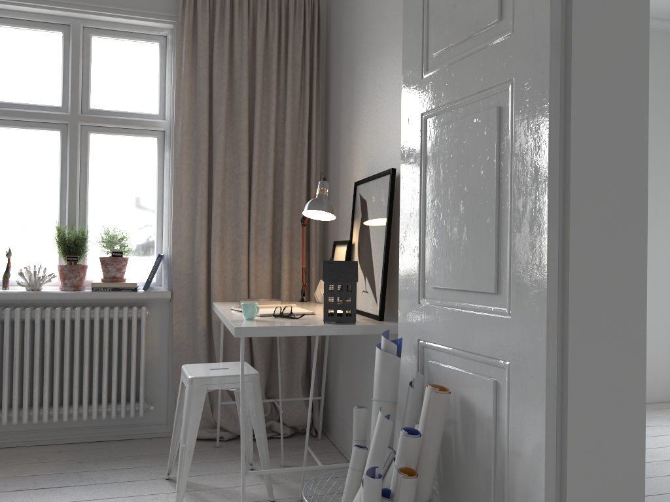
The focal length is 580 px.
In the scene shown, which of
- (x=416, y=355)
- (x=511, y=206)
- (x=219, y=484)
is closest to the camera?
(x=511, y=206)

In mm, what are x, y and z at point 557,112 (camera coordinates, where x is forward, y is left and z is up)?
(1367, -525, 323)

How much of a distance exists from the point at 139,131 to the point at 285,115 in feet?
2.79

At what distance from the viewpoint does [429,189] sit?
1814 mm

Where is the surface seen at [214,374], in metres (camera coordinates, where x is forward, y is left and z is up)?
(2.44, 0.51, -0.53)

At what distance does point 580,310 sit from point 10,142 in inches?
121

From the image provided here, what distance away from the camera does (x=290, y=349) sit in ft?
10.8

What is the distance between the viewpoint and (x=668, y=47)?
430cm

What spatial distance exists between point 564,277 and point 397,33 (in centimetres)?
147

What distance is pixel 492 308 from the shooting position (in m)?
1.53

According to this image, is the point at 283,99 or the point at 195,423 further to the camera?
the point at 283,99

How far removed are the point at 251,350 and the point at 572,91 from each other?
2.43 m

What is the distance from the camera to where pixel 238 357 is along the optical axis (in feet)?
10.7

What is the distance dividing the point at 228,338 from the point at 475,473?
6.41 feet

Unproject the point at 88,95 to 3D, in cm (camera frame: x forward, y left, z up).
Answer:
(329, 140, 87)

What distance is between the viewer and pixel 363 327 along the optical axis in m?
2.17

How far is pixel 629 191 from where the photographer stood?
1.41 m

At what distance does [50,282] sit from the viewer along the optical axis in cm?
312

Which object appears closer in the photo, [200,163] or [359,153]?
[359,153]

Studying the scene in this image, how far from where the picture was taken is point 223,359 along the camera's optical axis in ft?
10.5

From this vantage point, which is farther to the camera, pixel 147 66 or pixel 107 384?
pixel 147 66

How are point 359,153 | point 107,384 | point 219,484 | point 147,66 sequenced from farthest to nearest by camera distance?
point 147,66 > point 107,384 > point 359,153 > point 219,484

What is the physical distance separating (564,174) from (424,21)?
0.76m
